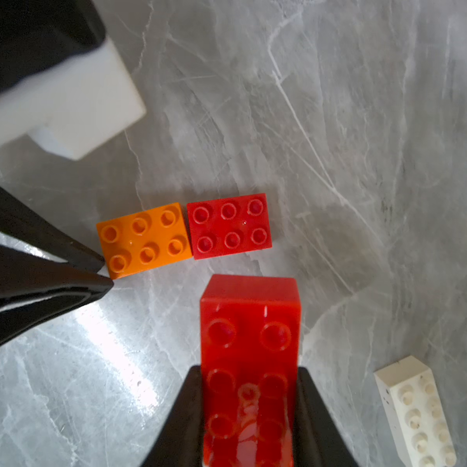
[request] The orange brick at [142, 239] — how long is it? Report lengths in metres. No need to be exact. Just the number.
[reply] 0.05
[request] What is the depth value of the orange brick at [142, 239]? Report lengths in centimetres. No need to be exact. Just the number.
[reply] 15
